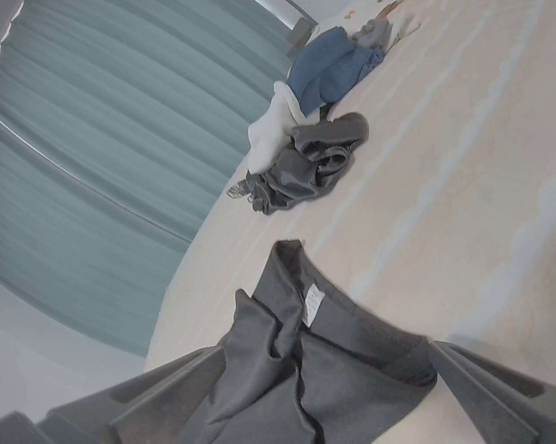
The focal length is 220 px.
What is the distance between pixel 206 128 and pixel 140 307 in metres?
1.674

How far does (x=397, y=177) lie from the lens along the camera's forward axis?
168mm

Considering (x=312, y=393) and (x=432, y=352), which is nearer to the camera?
(x=432, y=352)

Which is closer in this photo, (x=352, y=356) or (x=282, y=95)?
(x=352, y=356)

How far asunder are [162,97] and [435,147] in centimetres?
168.9

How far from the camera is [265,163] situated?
0.381 metres

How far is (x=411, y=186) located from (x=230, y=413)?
0.263m

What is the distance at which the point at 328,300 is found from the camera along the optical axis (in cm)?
16.4

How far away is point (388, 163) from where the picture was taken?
187 millimetres

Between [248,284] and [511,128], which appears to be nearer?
[511,128]

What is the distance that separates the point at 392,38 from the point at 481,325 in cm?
49.0

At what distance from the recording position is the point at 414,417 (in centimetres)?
6.9

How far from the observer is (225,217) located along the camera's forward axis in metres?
0.776

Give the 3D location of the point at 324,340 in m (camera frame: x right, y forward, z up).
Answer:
(0.032, 0.147, -0.086)

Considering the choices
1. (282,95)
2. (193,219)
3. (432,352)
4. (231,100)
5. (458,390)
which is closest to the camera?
(458,390)

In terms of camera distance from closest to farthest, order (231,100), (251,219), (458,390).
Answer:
(458,390)
(251,219)
(231,100)

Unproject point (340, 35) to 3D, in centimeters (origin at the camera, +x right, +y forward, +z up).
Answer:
(10.1, 33.7, 35.1)

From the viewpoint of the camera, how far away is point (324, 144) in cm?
25.3

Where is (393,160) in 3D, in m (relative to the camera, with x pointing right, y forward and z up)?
(0.103, 0.182, 0.057)

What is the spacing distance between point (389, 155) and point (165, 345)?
859mm

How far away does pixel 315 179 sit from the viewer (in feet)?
0.822

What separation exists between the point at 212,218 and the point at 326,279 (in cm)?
95.8

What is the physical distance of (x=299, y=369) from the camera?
14.3 centimetres
